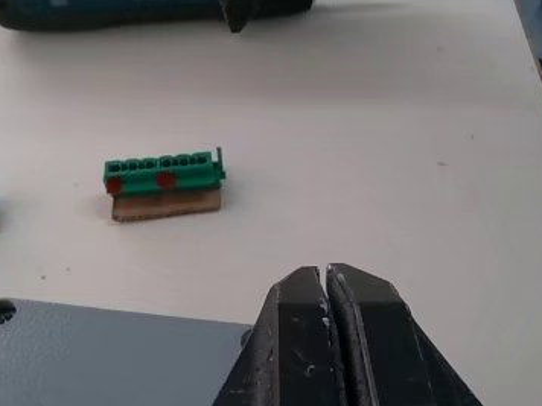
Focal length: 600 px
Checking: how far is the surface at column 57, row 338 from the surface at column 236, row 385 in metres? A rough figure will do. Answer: 0.10
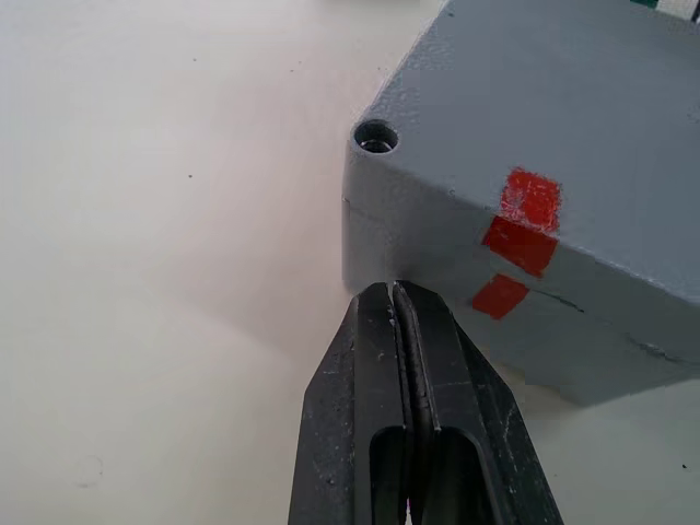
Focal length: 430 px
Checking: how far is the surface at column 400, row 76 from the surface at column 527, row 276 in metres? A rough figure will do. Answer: 0.04
